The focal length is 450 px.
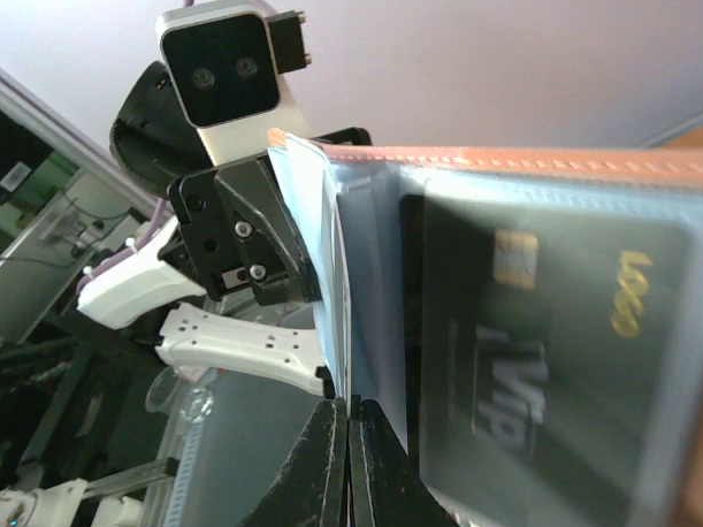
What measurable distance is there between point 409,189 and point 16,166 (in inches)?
33.18

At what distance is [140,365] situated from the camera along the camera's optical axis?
0.52 meters

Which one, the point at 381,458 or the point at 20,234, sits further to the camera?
the point at 20,234

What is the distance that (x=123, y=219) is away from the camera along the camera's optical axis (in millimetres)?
861

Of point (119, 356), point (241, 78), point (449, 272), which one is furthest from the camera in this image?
point (119, 356)

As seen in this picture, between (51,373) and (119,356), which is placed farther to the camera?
(51,373)

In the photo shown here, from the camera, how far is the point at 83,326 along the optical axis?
461 millimetres

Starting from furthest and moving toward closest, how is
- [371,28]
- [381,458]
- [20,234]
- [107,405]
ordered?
[107,405] > [20,234] > [371,28] > [381,458]

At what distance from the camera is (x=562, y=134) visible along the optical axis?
0.65 meters

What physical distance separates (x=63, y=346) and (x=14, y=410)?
489mm

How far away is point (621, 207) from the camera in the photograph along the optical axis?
0.240ft

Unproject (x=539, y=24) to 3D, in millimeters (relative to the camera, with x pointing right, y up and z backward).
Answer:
(228, 290, -546)

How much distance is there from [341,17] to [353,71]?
0.223ft

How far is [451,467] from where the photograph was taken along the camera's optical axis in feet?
0.37

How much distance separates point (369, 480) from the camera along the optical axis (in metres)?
0.06

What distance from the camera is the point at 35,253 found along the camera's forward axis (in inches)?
31.27

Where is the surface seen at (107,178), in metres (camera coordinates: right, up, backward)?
(-0.383, 0.133, -0.701)

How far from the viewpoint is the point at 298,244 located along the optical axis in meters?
0.15

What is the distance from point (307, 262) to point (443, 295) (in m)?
0.05

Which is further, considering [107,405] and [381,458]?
[107,405]

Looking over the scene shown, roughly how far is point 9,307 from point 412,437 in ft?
2.99

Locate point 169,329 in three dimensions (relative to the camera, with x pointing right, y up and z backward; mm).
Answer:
(-205, -75, -505)

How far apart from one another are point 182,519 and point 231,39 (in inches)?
30.41
